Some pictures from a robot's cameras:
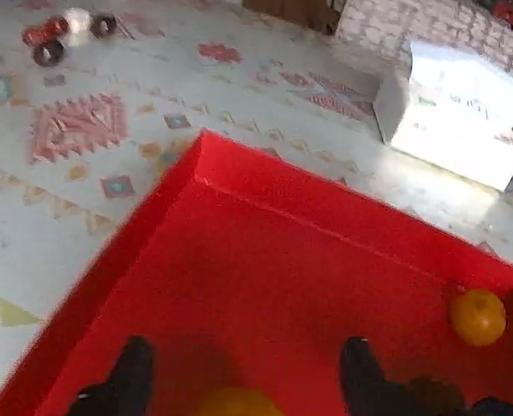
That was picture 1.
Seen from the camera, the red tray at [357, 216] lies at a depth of 24.5 cm.
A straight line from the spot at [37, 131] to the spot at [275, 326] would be 19.7 cm long.
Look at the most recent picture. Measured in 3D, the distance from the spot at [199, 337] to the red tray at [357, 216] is 11.6 cm.
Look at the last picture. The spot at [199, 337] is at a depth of 18.0 cm.
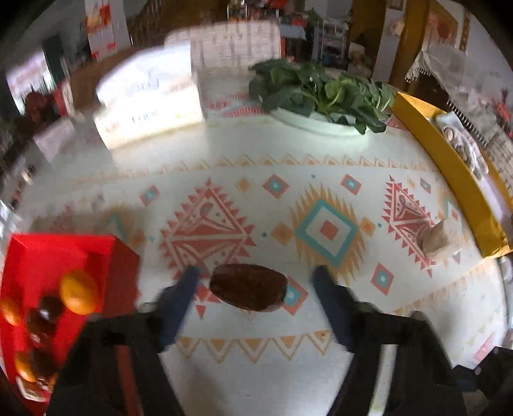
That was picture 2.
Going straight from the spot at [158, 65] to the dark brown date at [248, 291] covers 25.4 cm.
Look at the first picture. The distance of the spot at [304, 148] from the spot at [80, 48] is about 23.1 cm.
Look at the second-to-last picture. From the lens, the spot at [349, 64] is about 53.1 cm away.
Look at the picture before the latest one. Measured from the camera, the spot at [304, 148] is 33.2 cm away.
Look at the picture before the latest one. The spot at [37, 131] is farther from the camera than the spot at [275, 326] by 6.4 cm.
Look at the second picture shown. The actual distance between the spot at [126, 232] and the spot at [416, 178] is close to 30.4 cm.
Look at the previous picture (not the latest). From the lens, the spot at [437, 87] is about 36.1 cm away.
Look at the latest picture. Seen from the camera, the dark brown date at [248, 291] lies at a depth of 9.5 cm.
